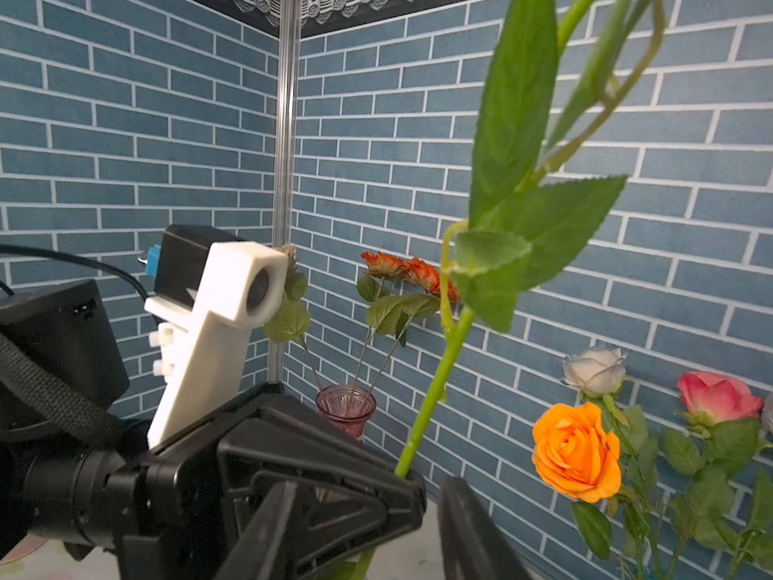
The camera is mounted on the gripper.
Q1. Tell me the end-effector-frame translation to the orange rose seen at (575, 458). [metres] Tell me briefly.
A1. Move 0.186 metres right, 0.193 metres down and 0.172 metres forward.

